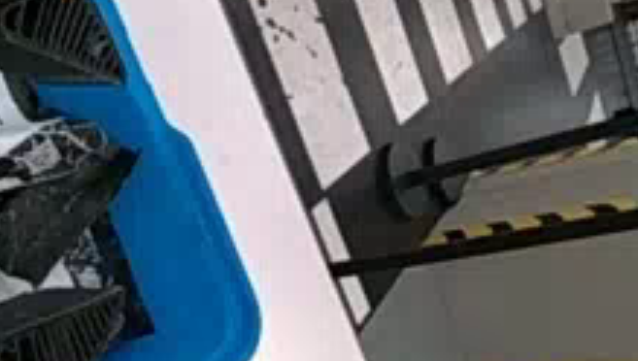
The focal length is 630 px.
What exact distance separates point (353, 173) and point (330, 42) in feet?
1.572

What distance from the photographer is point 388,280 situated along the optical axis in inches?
87.91

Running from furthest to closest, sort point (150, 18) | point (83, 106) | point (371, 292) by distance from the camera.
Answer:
point (371, 292) > point (150, 18) > point (83, 106)

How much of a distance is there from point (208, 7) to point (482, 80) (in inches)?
137.36

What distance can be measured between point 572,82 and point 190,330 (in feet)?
22.758

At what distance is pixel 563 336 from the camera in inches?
95.21

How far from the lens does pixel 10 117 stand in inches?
11.11

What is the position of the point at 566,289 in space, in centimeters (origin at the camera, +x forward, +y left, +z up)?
(234.8, -93.3, -41.2)

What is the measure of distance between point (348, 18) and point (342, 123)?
1.552 ft

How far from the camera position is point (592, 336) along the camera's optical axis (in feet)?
7.763

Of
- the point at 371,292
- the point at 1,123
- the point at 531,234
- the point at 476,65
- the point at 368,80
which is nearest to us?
the point at 1,123

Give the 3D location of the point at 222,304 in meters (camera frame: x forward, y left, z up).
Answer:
(0.328, 0.050, -0.065)

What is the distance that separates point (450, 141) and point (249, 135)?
2672 mm

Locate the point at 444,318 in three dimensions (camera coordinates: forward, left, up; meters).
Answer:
(2.547, -0.510, -0.563)

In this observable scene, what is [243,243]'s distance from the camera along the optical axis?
0.463m

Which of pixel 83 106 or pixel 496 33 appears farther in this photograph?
pixel 496 33

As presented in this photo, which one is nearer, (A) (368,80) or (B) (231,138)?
(B) (231,138)

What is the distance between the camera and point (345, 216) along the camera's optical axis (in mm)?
2086

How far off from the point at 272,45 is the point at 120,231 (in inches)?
65.38

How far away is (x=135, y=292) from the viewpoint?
13.28 inches

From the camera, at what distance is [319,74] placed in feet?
7.016

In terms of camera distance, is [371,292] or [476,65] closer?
[371,292]

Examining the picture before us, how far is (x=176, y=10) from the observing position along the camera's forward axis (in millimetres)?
456
